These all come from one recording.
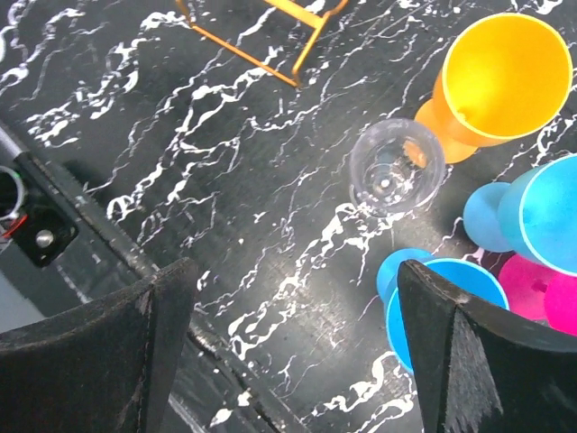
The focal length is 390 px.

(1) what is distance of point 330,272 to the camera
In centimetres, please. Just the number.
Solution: 43.4
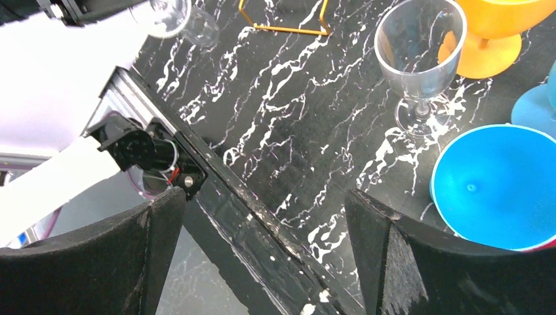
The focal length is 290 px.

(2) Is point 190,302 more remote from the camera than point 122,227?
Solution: yep
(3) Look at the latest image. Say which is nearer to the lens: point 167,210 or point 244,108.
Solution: point 167,210
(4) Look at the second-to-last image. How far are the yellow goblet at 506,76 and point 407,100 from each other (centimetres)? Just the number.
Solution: 12.6
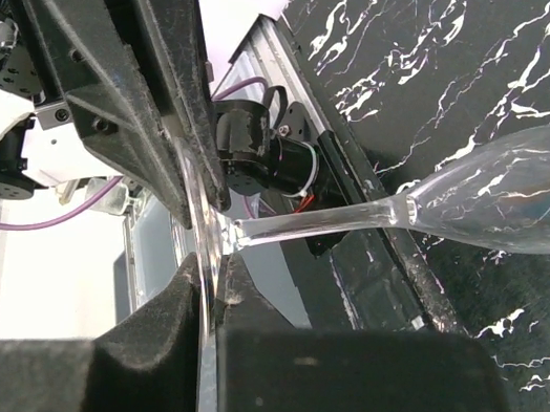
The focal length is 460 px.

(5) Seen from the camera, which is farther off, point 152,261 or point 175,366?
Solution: point 152,261
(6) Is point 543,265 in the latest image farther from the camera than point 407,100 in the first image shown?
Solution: nope
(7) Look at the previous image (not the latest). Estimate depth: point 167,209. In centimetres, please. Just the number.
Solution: 12.6
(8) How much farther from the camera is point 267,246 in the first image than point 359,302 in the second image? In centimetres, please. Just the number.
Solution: 6.8
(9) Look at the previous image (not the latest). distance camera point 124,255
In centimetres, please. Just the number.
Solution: 9.0
